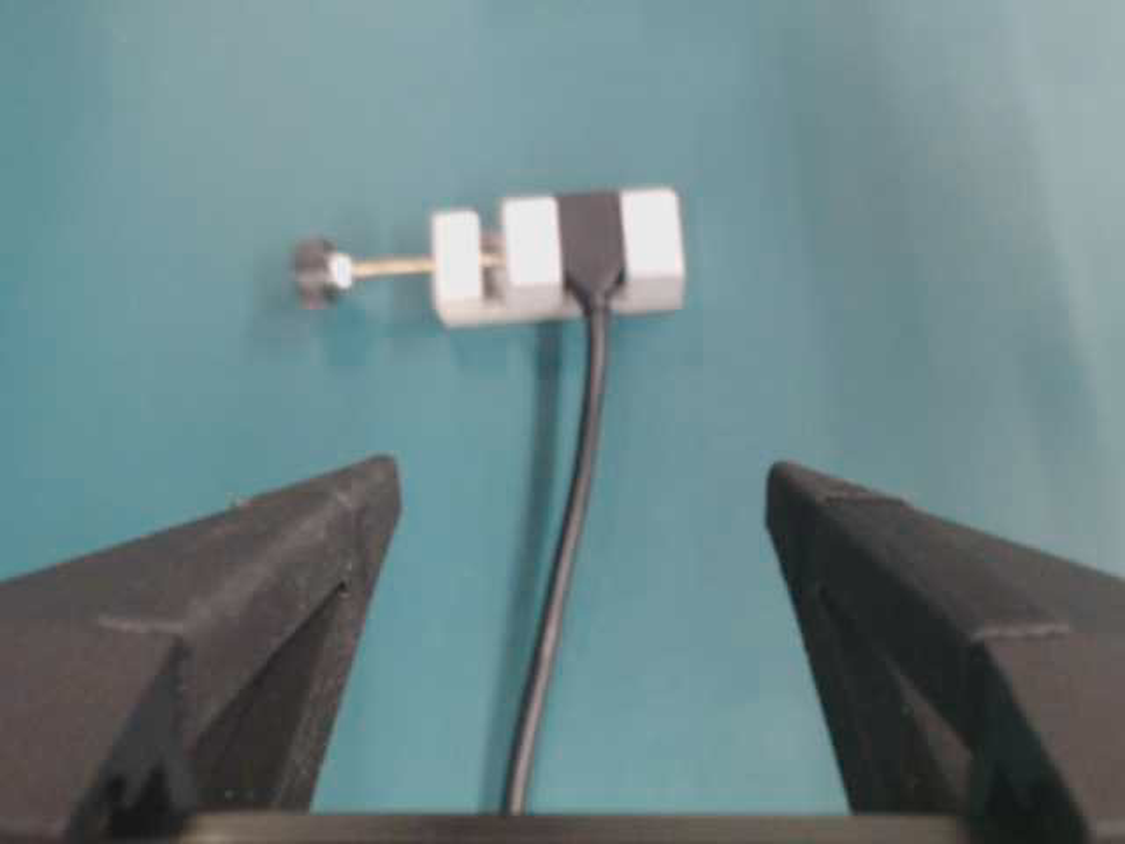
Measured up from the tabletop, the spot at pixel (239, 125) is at 0.0 inches.
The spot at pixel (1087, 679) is 8.2 inches above the tabletop.
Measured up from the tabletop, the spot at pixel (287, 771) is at 6.7 inches.
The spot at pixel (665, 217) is 0.9 inches above the tabletop.
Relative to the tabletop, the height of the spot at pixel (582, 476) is 0.7 inches.
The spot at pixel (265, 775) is 6.8 inches above the tabletop.
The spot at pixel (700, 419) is 0.0 inches above the tabletop.
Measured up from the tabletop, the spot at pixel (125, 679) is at 8.4 inches.
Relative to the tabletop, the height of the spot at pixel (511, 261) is 0.9 inches.
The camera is 11.0 inches above the tabletop.
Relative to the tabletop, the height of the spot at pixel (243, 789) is 6.9 inches.
